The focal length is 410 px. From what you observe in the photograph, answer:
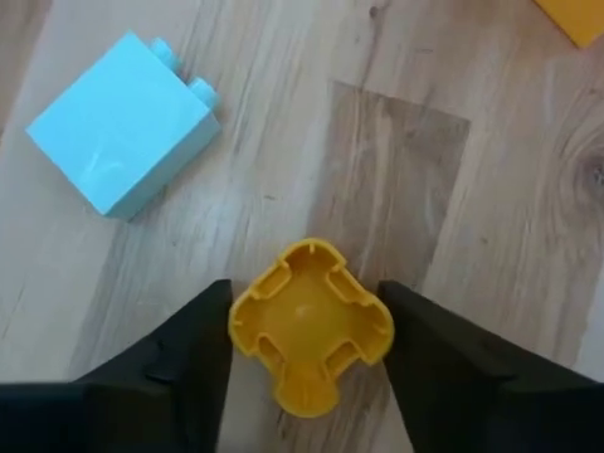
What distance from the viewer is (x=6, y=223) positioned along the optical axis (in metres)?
0.12

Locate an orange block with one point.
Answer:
(590, 15)

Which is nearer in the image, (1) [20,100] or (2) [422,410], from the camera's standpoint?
(2) [422,410]

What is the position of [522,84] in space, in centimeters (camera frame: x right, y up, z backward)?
(6.2, 4.0, -12.0)

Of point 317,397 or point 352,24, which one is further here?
point 352,24

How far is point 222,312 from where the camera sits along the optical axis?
8.6cm

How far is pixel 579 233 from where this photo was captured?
0.12 m

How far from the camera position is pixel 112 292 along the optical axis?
0.11 meters

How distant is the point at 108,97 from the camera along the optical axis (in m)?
0.10

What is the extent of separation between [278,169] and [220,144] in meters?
0.02

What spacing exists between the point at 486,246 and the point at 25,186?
0.441 ft

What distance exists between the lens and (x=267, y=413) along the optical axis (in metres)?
0.11

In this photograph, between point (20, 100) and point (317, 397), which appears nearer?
point (317, 397)

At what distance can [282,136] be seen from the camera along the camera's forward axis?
118 millimetres

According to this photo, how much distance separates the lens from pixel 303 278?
0.348ft

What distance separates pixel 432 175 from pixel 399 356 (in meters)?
0.05

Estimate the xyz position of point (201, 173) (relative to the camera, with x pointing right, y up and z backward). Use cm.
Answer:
(-2.9, 1.6, -11.7)
